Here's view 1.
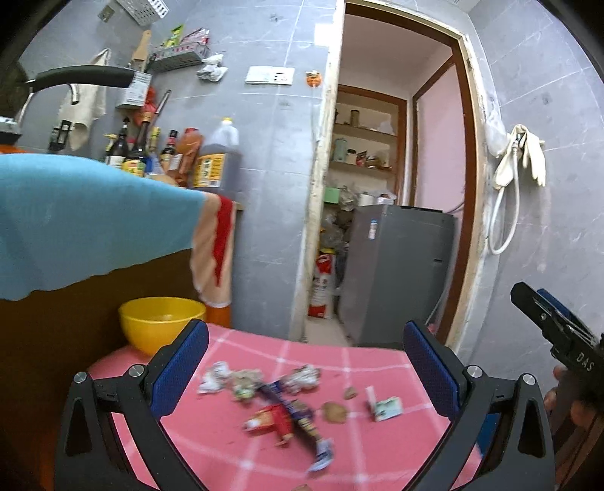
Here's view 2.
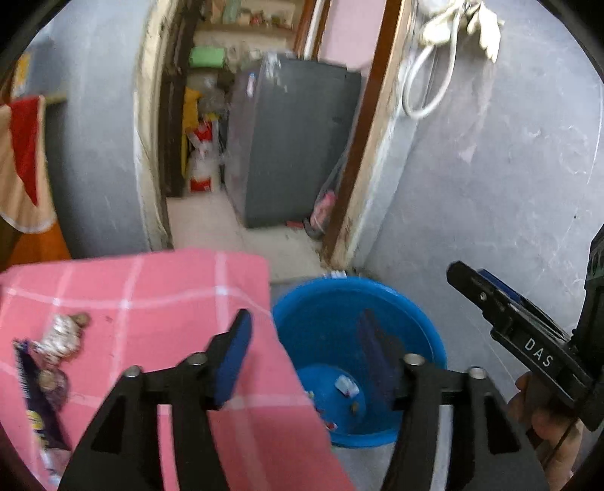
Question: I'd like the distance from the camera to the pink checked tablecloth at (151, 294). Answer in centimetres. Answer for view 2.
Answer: 19.2 cm.

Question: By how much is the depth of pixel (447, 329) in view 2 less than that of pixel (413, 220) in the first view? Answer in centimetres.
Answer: 48.3 cm.

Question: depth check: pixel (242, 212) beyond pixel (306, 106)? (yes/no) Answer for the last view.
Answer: Yes.

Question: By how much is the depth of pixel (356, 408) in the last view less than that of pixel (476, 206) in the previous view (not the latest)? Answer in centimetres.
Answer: 34.3 cm.

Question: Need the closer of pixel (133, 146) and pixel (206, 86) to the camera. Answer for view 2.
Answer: Pixel (133, 146).

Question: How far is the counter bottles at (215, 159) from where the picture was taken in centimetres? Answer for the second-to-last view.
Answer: 54.7 cm.

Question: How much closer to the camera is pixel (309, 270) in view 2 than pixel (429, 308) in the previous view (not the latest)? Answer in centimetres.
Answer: 17.1 cm.

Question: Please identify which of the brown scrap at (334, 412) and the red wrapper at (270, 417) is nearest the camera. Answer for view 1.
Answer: The red wrapper.

